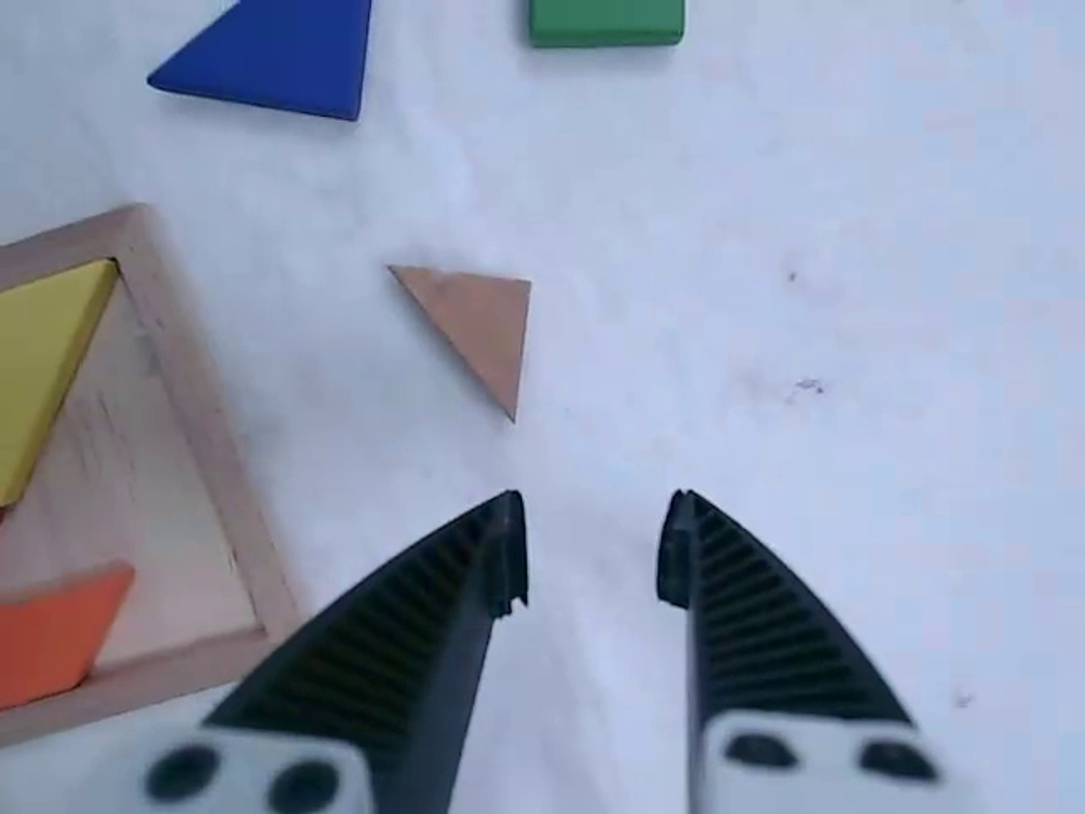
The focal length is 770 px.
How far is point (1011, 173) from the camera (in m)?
0.190
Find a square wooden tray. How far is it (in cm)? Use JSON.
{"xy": [141, 484], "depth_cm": 20.0}
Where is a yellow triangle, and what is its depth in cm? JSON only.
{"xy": [51, 314], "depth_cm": 19.1}
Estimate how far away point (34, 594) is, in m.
0.204
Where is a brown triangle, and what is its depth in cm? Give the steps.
Position in the image: (480, 312)
Edge pixels: (451, 343), (526, 282)
Size in the image = √((526 - 451)² + (343 - 282)²) = 97 px
True size ≈ 2.4 cm
Depth = focal length · true size / size in the image = 770 · 2.4 / 97 = 19.1 cm
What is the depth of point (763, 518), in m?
0.206
